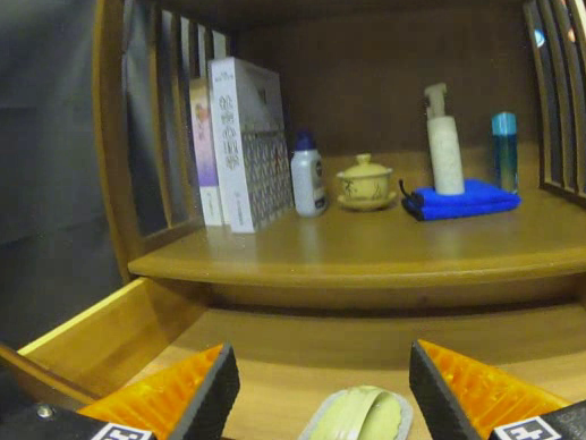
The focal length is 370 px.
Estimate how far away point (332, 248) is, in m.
0.369
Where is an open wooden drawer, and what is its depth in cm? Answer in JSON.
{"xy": [310, 360], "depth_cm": 32.8}
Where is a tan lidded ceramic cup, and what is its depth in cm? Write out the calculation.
Position in the image: (365, 183)
Endpoints: (336, 182), (396, 182)
Apparent span = 396 - 336 = 60 px
Physical span: about 8.4 cm
Distance from the camera = focal length * physical span / apparent span = 370 * 8.4 / 60 = 51.8 cm
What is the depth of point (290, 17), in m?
0.559
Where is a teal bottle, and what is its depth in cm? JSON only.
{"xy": [503, 149], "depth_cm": 47.8}
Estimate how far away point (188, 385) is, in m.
0.106
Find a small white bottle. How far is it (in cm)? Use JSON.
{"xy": [306, 175], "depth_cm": 50.3}
